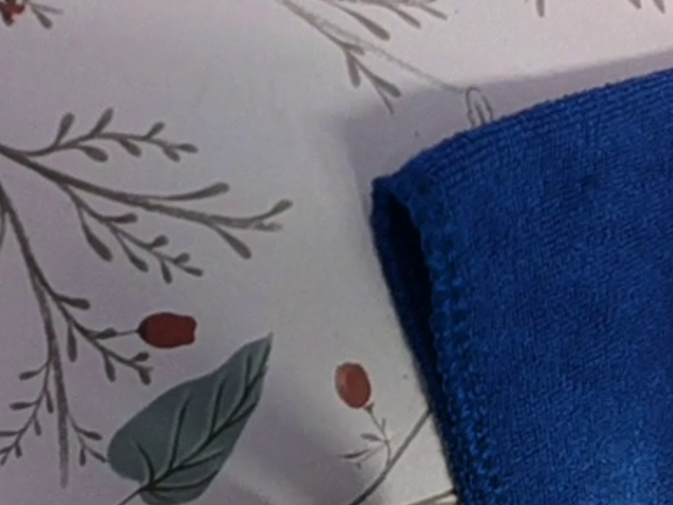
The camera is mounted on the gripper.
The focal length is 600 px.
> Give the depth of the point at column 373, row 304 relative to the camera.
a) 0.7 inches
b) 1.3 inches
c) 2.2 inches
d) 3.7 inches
d
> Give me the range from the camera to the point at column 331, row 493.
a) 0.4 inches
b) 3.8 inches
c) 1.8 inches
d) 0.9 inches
b
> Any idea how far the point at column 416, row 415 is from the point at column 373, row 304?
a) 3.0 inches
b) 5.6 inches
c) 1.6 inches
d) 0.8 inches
d
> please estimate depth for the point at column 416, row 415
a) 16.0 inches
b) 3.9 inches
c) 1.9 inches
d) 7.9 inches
b
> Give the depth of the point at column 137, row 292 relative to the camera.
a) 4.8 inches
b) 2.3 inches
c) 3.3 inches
c
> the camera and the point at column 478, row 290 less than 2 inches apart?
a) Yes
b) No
b
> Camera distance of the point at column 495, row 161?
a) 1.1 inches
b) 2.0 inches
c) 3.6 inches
c
